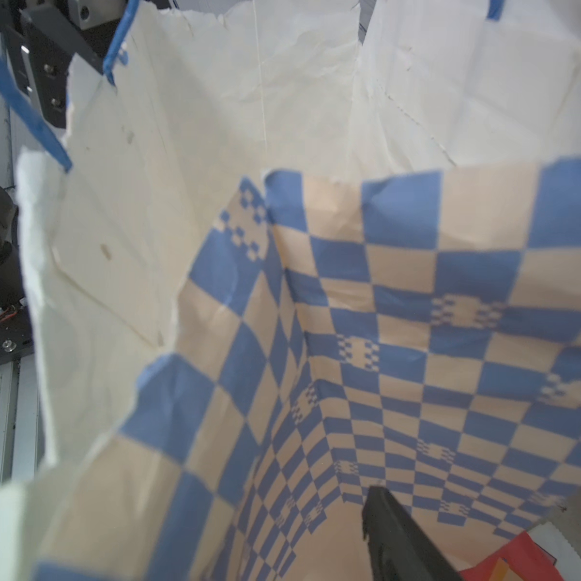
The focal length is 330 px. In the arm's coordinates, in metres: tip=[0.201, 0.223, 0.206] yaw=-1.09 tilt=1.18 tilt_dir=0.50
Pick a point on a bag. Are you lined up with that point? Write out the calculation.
Bag: pixel (434, 323)
Where the gripper would land if lowered straight down: (274, 513)
Gap right in the picture ≈ 0.039 m
Gap up in the picture ≈ 0.021 m
Picture right, in the arm's axes = (cos(yaw), sin(yaw)) = (cos(-1.09), sin(-1.09)) = (0.462, -0.887)
Picture up, in the arm's axes = (-sin(yaw), cos(yaw)) = (0.887, 0.462)
Move = gap right × picture right + gap up × picture up = 0.039 × (0.462, -0.887) + 0.021 × (0.887, 0.462) = (0.037, -0.025) m
New position = tip + move = (0.201, 0.223) + (0.037, -0.025) = (0.238, 0.198) m
Length of the move = √(0.037² + (-0.025)²) = 0.045 m
Lined up (within 0.02 m)? 0.045 ≥ 0.02, so no
